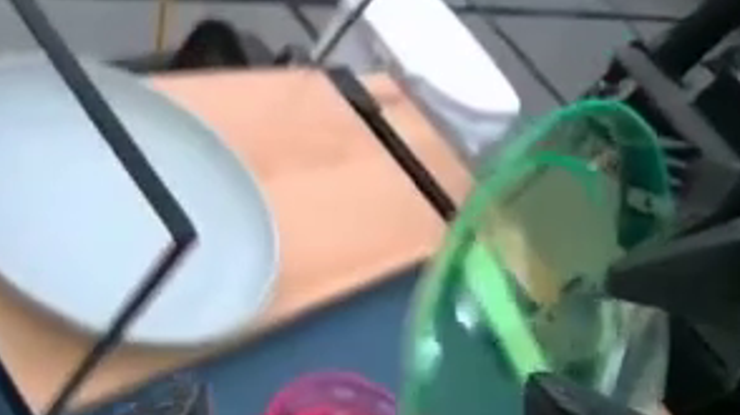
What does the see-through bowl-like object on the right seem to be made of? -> Clear plastic
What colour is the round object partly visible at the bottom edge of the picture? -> Bright pink
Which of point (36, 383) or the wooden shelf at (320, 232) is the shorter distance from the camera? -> That would be point (36, 383).
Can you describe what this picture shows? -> A blurry close-up shows a pale round plate on a light wooden board, a see-through round container held near dark gripper parts, and thin black bars crossing the view.
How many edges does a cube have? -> A cube has 12 edges.
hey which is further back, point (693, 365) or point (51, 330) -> I'd go with point (693, 365).
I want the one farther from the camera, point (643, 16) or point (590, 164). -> Point (643, 16) is more distant.
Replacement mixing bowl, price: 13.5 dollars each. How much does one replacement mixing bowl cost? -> One replacement mixing bowl costs 13.5 dollars.
